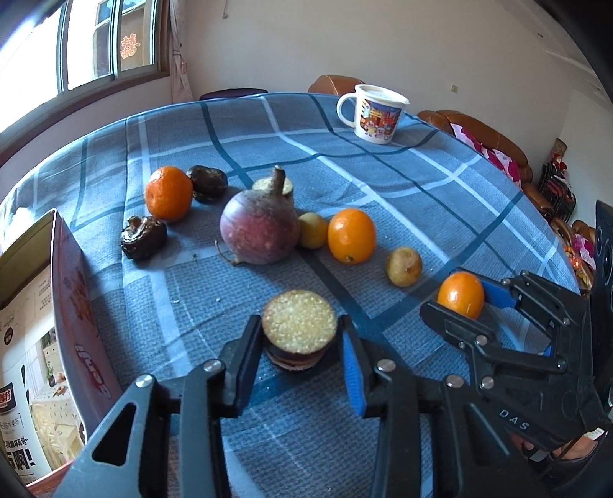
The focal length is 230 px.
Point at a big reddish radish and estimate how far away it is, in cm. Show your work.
Location: (261, 230)
Opposite edges: (245, 190), (283, 258)
Apparent size = √((283 − 245)² + (258 − 190)²) = 78 px
Physical size ≈ 4.8 cm
Distance = focal length × physical size ÷ apparent size = 230 × 4.8 ÷ 78 = 14.2 cm
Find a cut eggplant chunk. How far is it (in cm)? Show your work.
Location: (299, 330)
Opposite edges: (263, 329), (335, 329)
Apparent size = 335 − 263 = 72 px
Physical size ≈ 3.2 cm
Distance = focal length × physical size ÷ apparent size = 230 × 3.2 ÷ 72 = 10.2 cm
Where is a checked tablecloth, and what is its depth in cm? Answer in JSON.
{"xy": [383, 192], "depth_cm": 24.1}
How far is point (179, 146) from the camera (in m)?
0.267
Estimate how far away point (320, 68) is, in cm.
168.3
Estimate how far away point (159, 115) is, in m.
0.260
